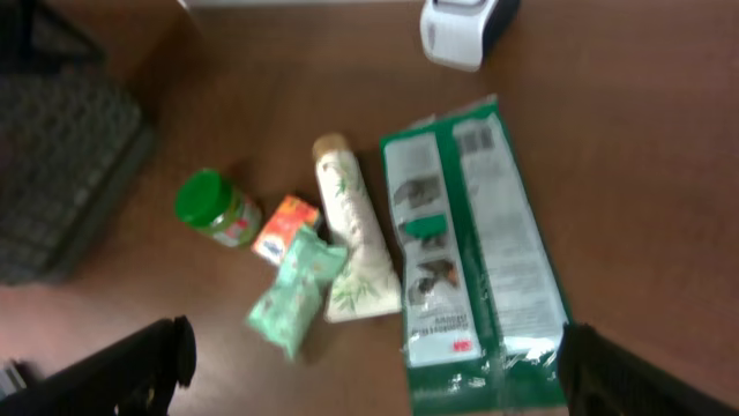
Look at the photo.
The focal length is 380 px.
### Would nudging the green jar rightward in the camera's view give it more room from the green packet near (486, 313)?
no

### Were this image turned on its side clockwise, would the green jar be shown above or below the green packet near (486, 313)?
above

